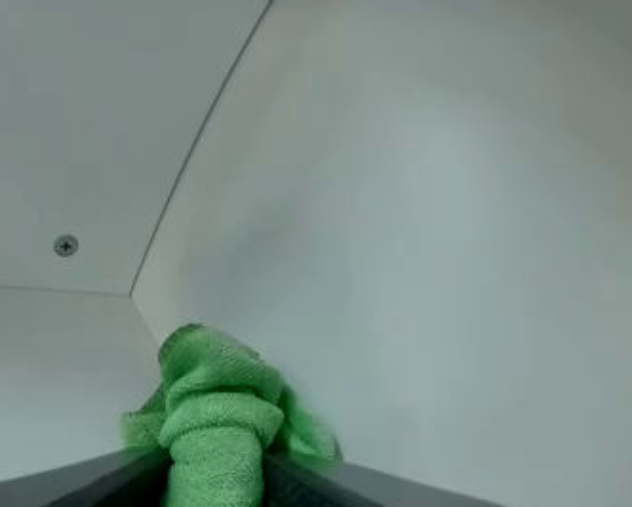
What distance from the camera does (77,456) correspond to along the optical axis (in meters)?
0.067

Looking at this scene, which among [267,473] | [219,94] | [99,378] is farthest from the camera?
[219,94]

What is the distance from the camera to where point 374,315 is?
0.106m

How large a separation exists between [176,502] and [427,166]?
14.5cm

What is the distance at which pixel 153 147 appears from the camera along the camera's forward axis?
0.155 metres

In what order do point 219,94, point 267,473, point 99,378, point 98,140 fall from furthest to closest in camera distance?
point 219,94 > point 98,140 > point 99,378 > point 267,473

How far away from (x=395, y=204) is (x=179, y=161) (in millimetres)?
134

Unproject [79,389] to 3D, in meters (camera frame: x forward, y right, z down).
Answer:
(0.089, -0.103, 0.059)

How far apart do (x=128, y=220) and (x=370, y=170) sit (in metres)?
0.142

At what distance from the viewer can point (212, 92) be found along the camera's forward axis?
17.2cm

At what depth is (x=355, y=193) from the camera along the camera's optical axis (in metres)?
0.121

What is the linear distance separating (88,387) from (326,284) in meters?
0.117

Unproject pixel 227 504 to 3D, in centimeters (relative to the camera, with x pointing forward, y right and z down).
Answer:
(6.3, -2.2, 7.4)

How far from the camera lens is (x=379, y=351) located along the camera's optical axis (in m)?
0.102

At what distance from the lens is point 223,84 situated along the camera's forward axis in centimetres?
17.7

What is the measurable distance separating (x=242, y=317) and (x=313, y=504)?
86 mm

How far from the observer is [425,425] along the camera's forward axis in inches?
3.51

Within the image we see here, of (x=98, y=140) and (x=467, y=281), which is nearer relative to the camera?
(x=467, y=281)

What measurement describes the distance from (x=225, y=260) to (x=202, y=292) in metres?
0.023

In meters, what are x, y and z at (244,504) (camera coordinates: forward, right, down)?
(0.066, -0.017, 0.076)

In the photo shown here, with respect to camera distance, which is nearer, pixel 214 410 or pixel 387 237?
pixel 214 410

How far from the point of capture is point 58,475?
0.041 m

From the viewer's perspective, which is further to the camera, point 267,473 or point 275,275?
point 275,275
